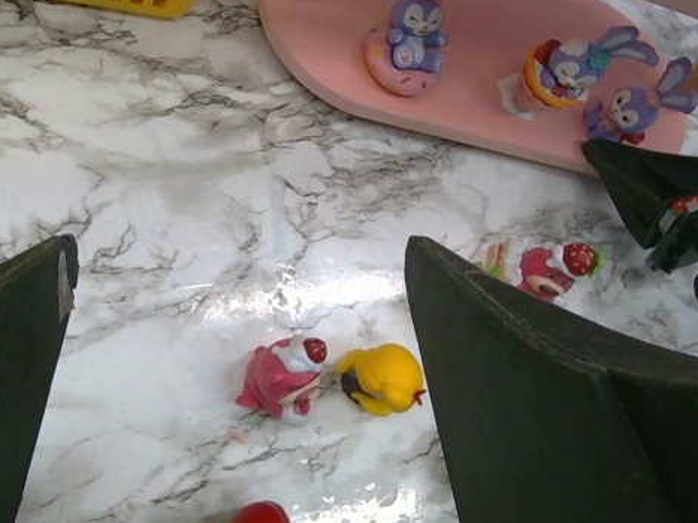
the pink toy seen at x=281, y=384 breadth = 0.04 m
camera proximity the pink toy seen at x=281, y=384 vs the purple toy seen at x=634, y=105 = the pink toy
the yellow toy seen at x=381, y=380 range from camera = 0.32 m
